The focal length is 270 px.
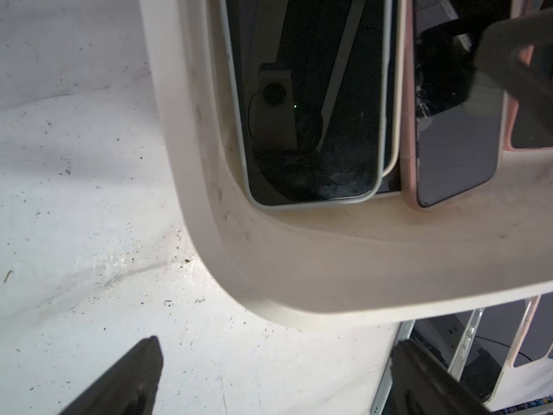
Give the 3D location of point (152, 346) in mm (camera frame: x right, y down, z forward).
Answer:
(-41, 43, 91)

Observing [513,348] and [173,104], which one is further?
[513,348]

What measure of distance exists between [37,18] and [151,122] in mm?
57

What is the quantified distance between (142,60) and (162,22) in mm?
83

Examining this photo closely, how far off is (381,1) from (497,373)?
395 mm

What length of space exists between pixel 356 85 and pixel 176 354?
193 mm

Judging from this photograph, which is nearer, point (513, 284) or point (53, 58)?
point (53, 58)

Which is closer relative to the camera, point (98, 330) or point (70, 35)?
point (70, 35)

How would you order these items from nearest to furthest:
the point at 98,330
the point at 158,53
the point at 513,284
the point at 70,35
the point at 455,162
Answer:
the point at 158,53 < the point at 70,35 < the point at 513,284 < the point at 98,330 < the point at 455,162

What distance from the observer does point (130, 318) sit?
0.555 feet

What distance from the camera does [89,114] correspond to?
0.131 m

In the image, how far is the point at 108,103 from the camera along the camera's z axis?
132 mm

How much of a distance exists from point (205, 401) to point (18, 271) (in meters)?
0.149

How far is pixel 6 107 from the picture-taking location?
0.122 m

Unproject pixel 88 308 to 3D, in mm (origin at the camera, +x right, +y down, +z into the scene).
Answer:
(-111, 56, 160)

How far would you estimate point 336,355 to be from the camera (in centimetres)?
23.6

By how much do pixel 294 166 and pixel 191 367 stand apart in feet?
0.506

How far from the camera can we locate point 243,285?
0.091 m

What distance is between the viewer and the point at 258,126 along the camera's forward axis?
0.135 m

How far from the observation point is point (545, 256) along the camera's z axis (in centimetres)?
17.1

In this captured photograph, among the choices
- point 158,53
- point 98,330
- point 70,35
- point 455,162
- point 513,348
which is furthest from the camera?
point 513,348

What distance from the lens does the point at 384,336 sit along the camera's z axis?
0.247 m

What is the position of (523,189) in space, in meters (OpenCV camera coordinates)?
(0.221, -0.015, 0.237)
